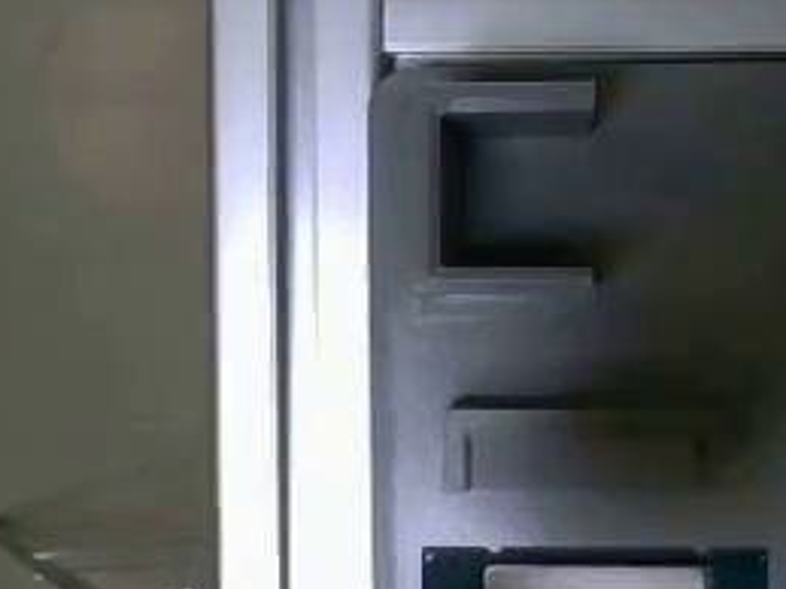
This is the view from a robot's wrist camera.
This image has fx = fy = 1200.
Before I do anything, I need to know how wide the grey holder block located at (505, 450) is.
16mm.
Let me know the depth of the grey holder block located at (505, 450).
242mm.
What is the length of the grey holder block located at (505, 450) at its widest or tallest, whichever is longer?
54mm.
